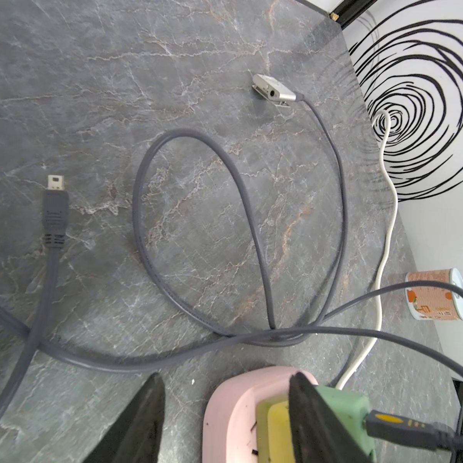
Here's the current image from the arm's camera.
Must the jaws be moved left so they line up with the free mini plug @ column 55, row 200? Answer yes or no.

Yes

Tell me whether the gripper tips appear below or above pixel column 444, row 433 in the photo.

Above

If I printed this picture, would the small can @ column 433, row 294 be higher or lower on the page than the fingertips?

Higher

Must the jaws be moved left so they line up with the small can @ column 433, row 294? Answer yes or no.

No

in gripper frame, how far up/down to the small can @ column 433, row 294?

16.8 cm down

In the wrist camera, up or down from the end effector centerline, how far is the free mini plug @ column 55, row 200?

3.8 cm up

